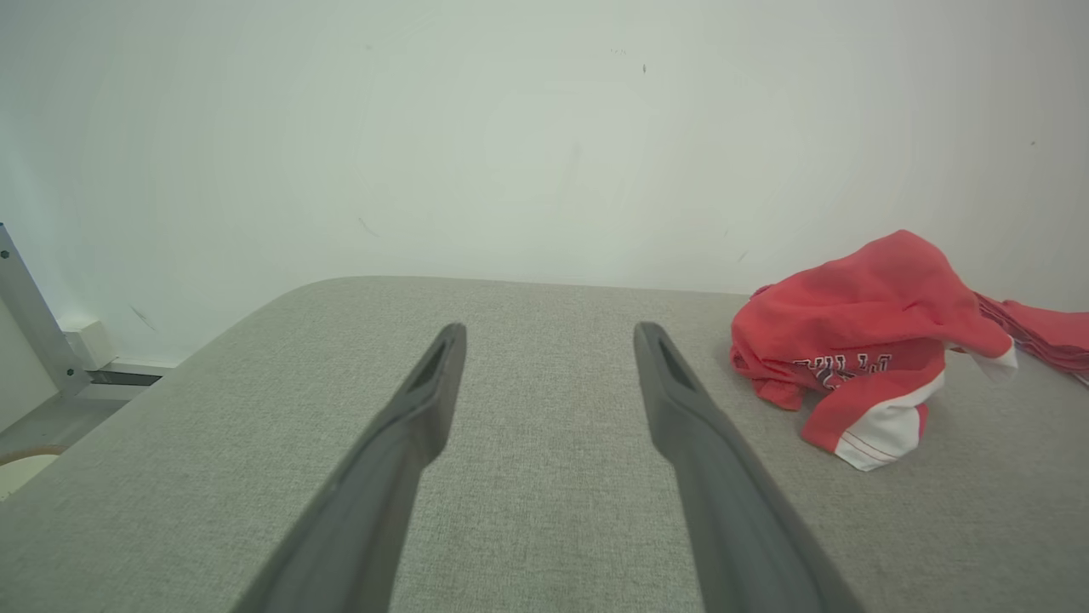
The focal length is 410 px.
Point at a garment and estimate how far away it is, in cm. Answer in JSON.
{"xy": [845, 330], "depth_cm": 24.7}
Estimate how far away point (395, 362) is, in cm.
33.1
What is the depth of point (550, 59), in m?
0.53
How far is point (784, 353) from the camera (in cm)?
27.0
